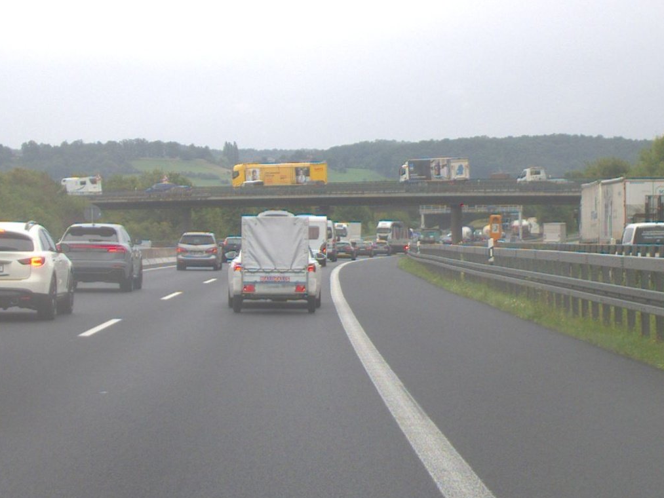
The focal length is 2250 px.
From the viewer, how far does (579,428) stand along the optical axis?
17.7 meters

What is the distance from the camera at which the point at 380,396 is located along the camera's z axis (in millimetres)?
20715

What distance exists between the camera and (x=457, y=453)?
15368 mm

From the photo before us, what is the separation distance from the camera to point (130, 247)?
5504cm

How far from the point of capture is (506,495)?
43.0 ft

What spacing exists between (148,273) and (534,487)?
1658 inches

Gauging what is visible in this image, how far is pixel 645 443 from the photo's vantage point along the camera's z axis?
16312 mm

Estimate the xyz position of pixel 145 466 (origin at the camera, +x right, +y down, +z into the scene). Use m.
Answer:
(-1.19, 1.38, 14.33)

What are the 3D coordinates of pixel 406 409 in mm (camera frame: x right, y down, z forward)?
(640, 1365, 19235)

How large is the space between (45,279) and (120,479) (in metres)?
22.8

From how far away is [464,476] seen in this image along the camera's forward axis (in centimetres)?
1397

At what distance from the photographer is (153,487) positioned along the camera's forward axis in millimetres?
13347

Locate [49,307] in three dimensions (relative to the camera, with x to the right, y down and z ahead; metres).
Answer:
(-4.70, 0.97, 37.34)

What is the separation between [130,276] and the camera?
55.1 metres

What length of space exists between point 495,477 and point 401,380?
904 cm
